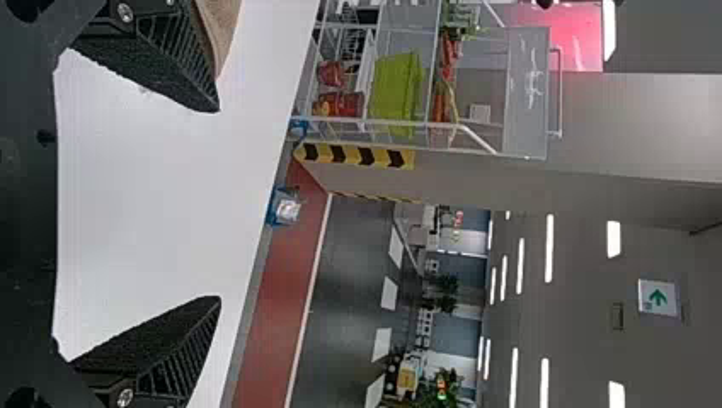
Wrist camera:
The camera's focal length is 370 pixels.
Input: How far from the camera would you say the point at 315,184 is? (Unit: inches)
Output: Around 116.8 inches
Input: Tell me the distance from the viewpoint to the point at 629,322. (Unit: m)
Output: Around 3.276 meters
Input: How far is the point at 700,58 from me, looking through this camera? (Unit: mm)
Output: Around 2715 millimeters
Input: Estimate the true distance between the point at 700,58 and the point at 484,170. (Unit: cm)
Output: Around 203.6 centimeters
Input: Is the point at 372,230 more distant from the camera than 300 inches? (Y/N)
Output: N
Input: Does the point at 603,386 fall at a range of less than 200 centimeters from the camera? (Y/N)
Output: N
